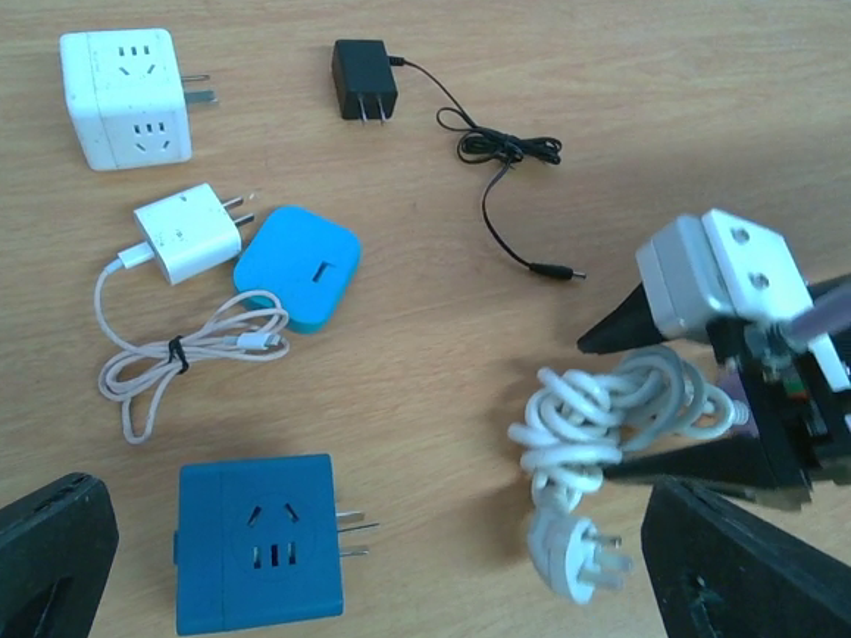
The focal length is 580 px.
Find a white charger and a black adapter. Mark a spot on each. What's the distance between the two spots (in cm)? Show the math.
White charger: at (127, 100), depth ≈ 29.3 cm
Black adapter: at (362, 75), depth ≈ 37.2 cm
Offset across the image ≈ 12.7 cm
Depth offset = 37.2 − 29.3 = 7.9 cm
Distance = √(offset across the image² + depth offset²) = √(12.7² + 7.9²) = 15.0 cm
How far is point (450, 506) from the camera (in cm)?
28.9
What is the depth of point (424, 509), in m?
0.286
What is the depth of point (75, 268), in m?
0.308
